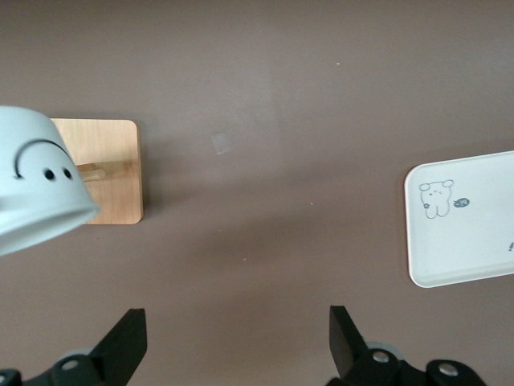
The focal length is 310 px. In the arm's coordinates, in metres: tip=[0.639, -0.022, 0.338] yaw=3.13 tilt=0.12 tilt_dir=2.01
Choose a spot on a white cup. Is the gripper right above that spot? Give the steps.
White cup: at (45, 199)
Where the gripper would land: (242, 194)
Error right in the picture: about -0.135 m
Error up in the picture: about 0.052 m
Picture right, in the arm's axes = (cos(yaw), sin(yaw)) = (cos(3.13), sin(3.13)) = (-1.000, 0.012)
Picture up, in the arm's axes = (-sin(yaw), cos(yaw)) = (-0.012, -1.000)
Move = error right * picture right + error up * picture up = -0.135 * (-1.000, 0.012) + 0.052 * (-0.012, -1.000) = (0.134, -0.054) m
Target = tip + move = (0.639, -0.022) + (0.134, -0.054) = (0.773, -0.076) m
Length of the move = sqrt(0.134^2 + (-0.054)^2) = 0.144 m
Lined up (within 0.02 m)? 0.144 >= 0.02, so no
